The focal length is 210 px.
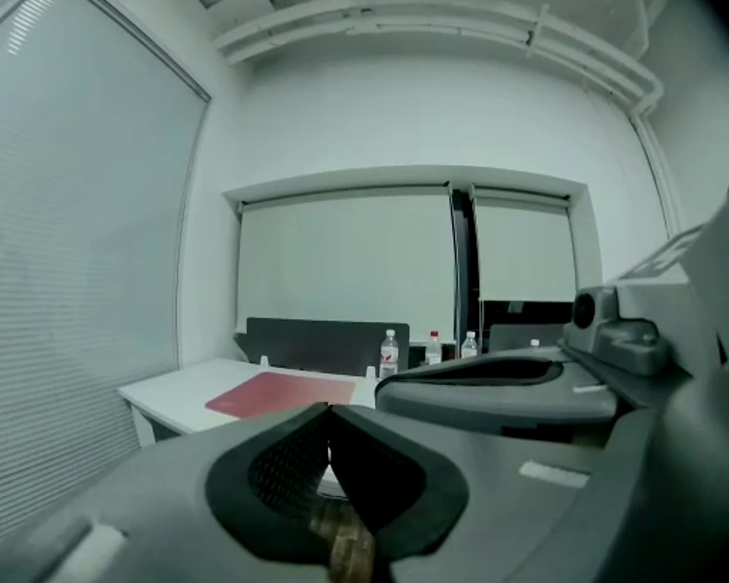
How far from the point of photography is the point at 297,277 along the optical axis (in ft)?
3.898

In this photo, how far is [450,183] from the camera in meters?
1.139

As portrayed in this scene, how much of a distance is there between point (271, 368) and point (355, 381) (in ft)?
1.407

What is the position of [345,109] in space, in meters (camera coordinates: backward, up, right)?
(-1.072, 1.090, -0.071)

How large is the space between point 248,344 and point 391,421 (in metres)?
1.122

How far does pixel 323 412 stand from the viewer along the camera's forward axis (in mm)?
94

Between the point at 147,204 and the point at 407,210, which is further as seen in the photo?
the point at 407,210

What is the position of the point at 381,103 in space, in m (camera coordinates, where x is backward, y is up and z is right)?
(-1.050, 1.098, 0.139)

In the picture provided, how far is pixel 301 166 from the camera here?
106.8 cm

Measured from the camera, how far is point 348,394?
2.470 feet

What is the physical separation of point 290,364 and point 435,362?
0.666 metres

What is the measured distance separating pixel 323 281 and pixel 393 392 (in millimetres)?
1117

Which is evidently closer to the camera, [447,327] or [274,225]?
[447,327]

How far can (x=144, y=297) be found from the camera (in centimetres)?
63.7

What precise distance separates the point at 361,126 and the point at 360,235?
2.073 ft

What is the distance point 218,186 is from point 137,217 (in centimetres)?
59.2

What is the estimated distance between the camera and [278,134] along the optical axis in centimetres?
110.6

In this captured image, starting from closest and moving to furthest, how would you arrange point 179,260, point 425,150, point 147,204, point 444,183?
point 147,204 → point 179,260 → point 425,150 → point 444,183

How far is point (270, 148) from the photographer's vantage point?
3.619 feet

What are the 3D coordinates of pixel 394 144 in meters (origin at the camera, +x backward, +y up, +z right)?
(-1.026, 0.769, 0.177)

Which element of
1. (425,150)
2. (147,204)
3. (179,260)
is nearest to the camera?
(147,204)

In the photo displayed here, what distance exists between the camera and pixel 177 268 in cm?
82.0
